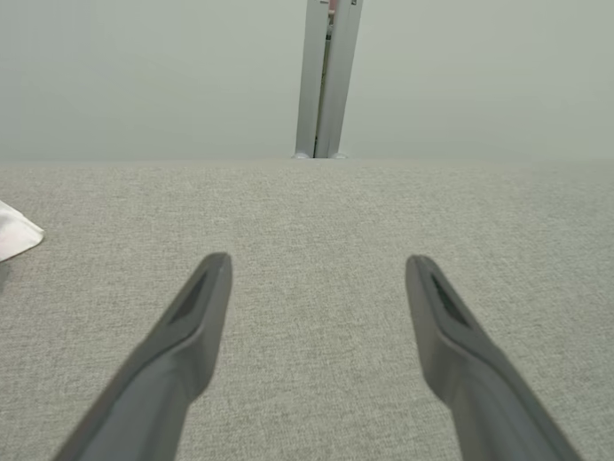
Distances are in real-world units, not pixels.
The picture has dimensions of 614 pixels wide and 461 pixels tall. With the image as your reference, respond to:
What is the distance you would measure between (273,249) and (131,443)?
0.706 ft

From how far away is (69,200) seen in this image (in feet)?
1.005

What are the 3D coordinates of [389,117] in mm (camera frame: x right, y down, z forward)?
(139, -189, 735)

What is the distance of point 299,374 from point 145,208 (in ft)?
0.565

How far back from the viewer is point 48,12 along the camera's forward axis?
1.793 feet

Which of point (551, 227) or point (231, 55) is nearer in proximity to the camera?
point (551, 227)

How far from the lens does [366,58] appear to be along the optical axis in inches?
26.42

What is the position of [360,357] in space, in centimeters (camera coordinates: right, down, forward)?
(2.6, 6.2, 21.0)

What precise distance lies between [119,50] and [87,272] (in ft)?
1.500

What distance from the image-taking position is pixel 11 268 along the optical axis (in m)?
0.237

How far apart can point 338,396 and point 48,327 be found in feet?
0.468

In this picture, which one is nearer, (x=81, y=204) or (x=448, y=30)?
(x=81, y=204)

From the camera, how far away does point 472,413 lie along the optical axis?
7.1 centimetres

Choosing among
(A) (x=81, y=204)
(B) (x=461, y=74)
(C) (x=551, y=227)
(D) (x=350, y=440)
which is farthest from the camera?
(B) (x=461, y=74)

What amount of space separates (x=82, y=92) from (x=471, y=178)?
1.734 ft

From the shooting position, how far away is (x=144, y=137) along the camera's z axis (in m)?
0.661

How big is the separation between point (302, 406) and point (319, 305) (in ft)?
0.206

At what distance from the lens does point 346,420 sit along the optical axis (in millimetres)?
182

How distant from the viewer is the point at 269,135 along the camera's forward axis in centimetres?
70.4

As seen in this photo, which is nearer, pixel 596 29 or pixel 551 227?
pixel 551 227

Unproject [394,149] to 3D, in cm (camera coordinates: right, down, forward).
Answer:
(15.4, -14.2, 77.0)

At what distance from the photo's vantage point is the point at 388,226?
0.312 metres

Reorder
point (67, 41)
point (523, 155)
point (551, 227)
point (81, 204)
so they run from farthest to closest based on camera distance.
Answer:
point (523, 155) > point (67, 41) > point (551, 227) > point (81, 204)
